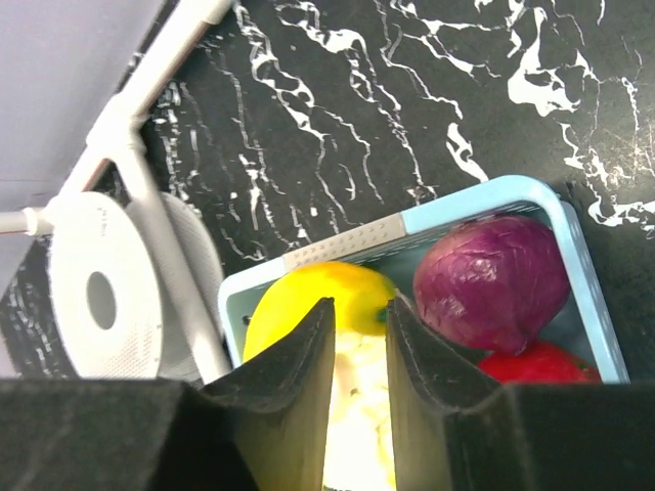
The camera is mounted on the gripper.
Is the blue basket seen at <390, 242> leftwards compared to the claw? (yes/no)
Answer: No
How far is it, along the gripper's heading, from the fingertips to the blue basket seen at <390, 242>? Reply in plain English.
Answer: I'd say 6.1 centimeters.
